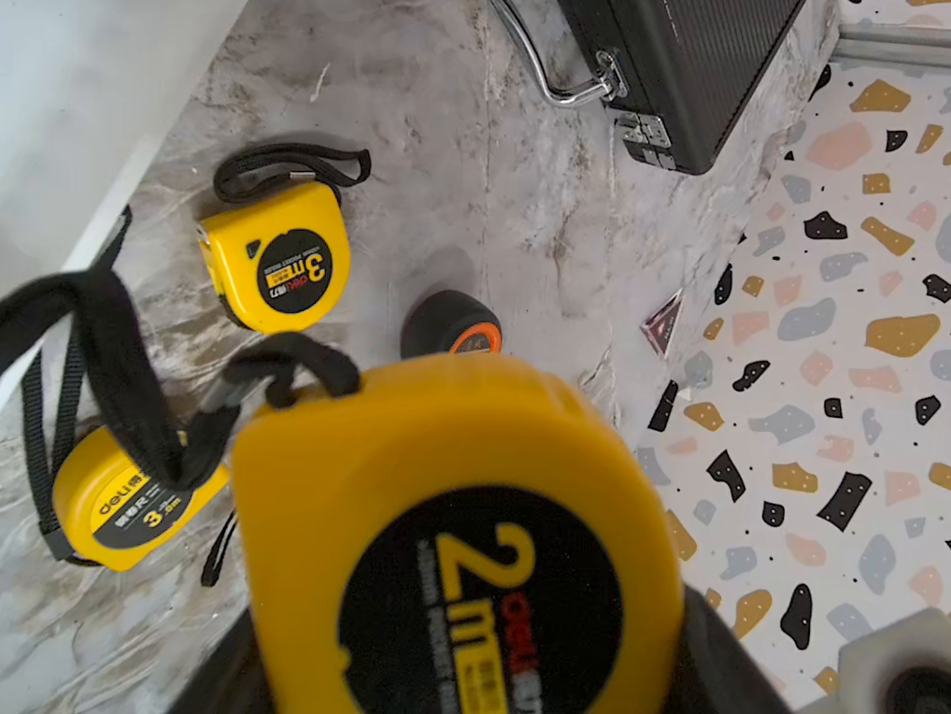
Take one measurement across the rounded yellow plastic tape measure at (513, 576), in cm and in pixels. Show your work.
Actual span ≈ 4.8 cm
Edges: (253, 617), (672, 552)
Span in the image = √((672 - 253)² + (617 - 552)²) = 424 px
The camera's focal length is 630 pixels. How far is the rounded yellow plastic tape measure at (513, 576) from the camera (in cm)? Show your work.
Distance = focal length · actual span / span in the image = 630 · 4.8 / 424 = 7.1 cm
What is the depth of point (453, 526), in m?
0.07
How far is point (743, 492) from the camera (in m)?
0.64
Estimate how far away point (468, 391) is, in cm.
7.1
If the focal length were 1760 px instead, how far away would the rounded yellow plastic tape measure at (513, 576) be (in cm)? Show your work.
Distance = focal length · actual span / span in the image = 1760 · 4.8 / 424 = 19.9 cm
